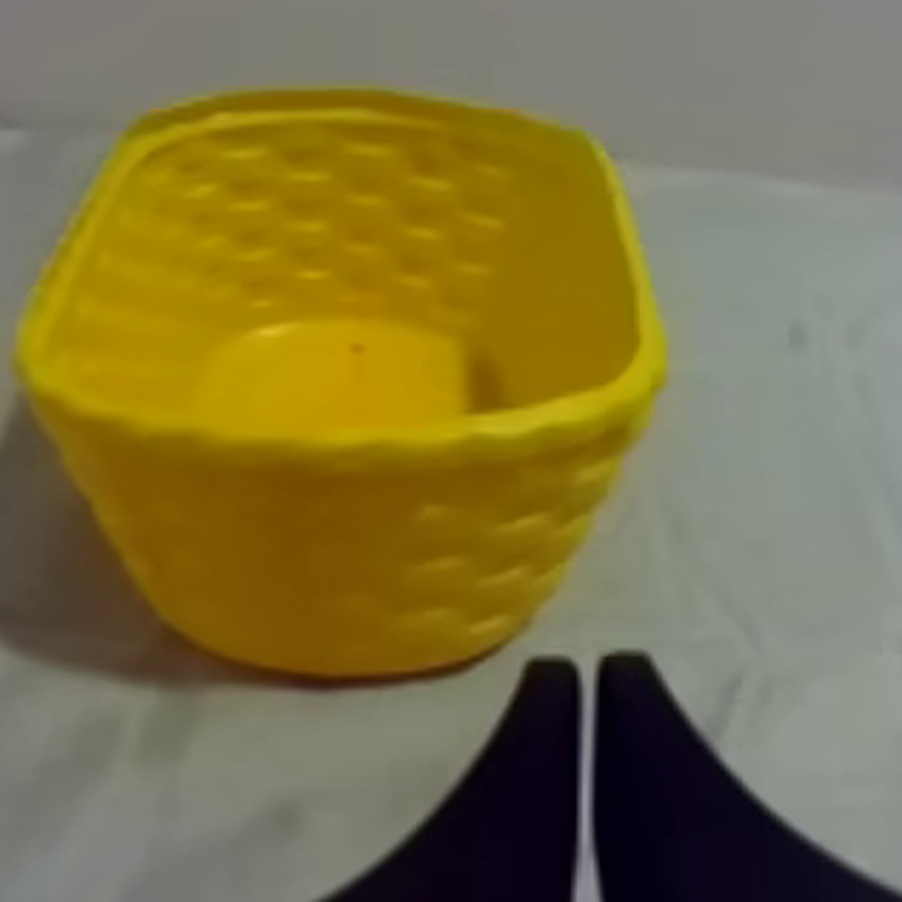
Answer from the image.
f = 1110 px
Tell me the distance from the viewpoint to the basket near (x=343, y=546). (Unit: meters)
0.293 m
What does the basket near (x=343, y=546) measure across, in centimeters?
17.2 cm
